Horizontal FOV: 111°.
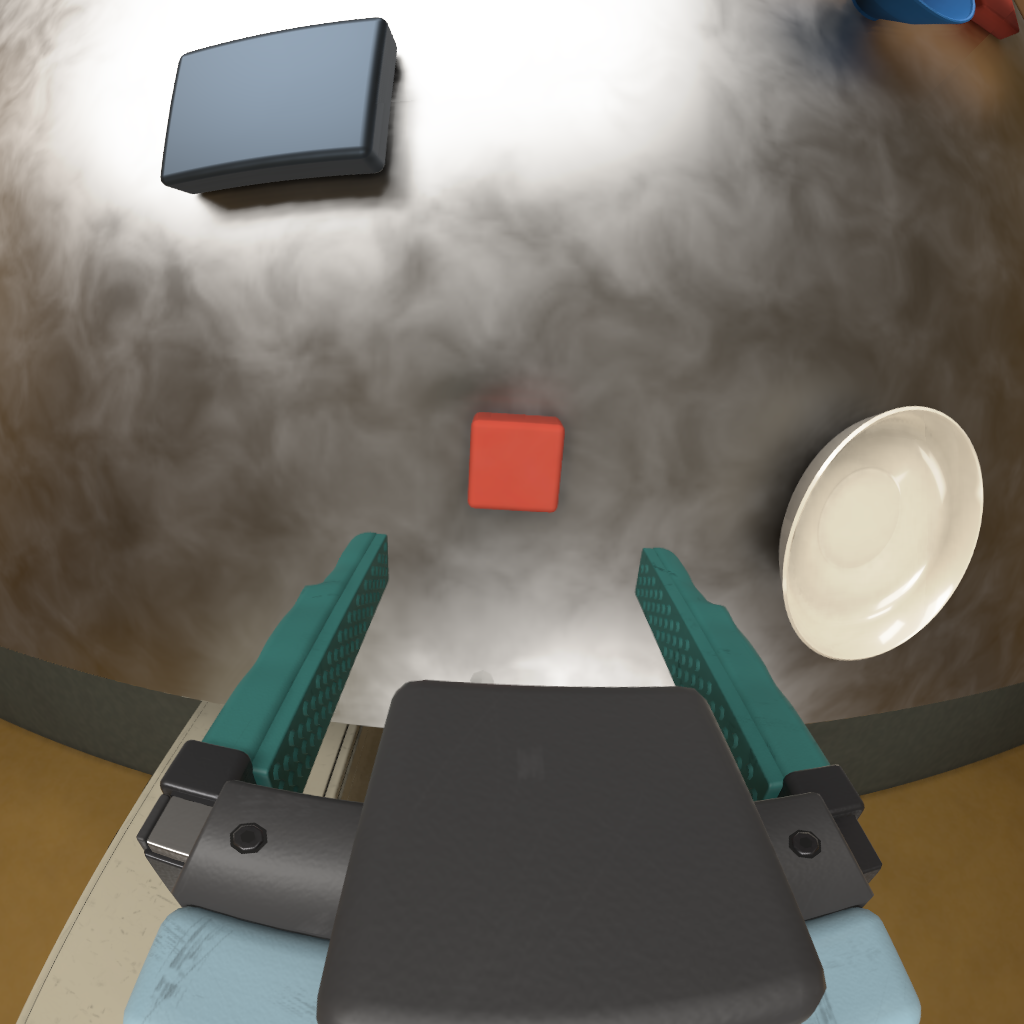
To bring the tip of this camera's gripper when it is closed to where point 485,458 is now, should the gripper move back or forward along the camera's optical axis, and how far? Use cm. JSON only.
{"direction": "forward", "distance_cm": 11.2}

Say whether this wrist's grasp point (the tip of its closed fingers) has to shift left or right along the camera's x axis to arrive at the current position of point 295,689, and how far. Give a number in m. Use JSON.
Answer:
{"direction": "left", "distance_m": 0.041}

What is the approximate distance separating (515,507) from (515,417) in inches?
1.94

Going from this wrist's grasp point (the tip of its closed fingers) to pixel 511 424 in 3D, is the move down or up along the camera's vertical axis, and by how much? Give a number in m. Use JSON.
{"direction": "up", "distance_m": 0.063}

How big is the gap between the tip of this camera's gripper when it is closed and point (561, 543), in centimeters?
16.5

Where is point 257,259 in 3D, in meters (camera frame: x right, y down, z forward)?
(-0.151, -0.150, 0.265)

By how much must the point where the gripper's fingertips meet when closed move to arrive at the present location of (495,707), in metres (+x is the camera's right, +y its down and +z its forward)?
(-0.002, 0.001, -0.123)

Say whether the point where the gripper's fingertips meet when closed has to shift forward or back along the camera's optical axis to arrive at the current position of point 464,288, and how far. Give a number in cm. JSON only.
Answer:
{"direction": "forward", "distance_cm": 10.8}

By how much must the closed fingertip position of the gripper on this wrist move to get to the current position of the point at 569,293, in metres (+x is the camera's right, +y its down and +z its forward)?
(0.031, -0.139, 0.110)

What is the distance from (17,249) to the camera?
0.243 meters

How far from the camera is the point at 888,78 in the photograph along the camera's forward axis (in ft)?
0.700

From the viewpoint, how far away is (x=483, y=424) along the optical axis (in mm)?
274

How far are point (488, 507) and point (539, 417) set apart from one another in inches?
2.27

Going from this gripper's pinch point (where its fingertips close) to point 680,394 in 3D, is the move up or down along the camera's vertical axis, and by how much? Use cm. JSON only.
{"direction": "up", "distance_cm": 8.6}

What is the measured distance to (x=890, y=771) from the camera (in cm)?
179.6

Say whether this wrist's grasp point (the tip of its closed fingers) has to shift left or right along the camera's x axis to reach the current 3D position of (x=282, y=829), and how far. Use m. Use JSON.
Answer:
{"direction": "left", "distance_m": 0.028}

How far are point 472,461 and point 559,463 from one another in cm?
4.6

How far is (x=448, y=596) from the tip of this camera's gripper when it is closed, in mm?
183

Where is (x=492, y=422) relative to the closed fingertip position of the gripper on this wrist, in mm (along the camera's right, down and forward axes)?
(-11, -64, 107)

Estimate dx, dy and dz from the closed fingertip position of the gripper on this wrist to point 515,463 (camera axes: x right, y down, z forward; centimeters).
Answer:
(0.1, -4.3, 11.3)
